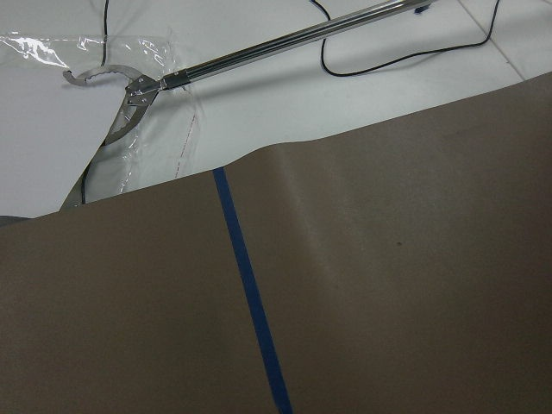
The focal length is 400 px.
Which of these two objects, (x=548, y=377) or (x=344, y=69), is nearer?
(x=548, y=377)

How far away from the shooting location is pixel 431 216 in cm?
32.5

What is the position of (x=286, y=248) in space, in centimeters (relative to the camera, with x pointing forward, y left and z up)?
(31.9, -0.8, -3.1)

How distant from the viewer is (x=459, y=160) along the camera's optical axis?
1.141 feet

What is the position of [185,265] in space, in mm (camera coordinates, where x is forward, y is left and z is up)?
(318, 72, -44)

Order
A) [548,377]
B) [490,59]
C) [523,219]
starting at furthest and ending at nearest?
[490,59] > [523,219] > [548,377]

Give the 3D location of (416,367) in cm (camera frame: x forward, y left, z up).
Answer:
(27.3, -9.5, -10.8)

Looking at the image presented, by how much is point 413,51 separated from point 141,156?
39.7 centimetres

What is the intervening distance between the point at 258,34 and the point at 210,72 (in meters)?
0.130

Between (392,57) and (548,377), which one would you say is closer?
(548,377)

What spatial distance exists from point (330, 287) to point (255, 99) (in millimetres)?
319

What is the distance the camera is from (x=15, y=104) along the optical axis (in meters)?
0.523

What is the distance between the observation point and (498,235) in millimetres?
314

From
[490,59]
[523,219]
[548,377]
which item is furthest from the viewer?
[490,59]

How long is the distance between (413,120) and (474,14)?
1.134ft

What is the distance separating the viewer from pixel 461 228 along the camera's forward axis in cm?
31.9

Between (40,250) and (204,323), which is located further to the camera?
(40,250)

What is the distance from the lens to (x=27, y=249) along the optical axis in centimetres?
33.3

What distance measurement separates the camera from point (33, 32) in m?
0.626

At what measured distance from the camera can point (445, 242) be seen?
314 mm

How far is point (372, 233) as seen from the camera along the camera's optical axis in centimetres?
32.1

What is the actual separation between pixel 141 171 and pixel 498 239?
0.386 m

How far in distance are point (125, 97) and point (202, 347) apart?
37.2 cm
